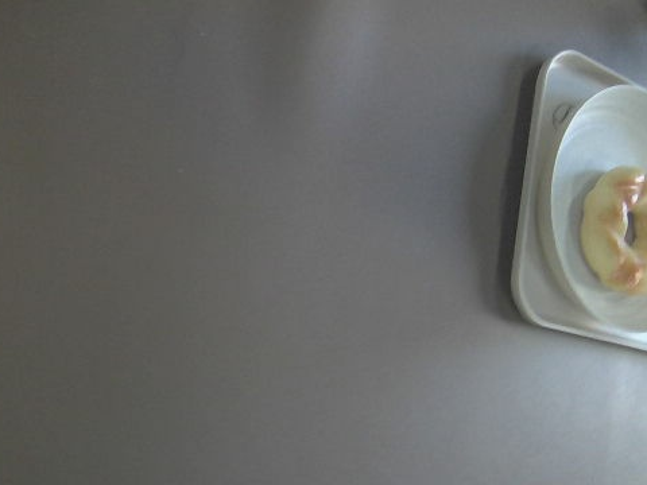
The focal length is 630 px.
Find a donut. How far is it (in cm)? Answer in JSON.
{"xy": [627, 256], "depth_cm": 48.2}
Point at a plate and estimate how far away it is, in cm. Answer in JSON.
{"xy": [622, 128], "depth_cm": 50.3}
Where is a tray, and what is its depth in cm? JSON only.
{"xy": [570, 78], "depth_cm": 48.0}
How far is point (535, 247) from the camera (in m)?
0.467
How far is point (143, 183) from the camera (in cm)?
33.5
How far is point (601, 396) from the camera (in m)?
0.515
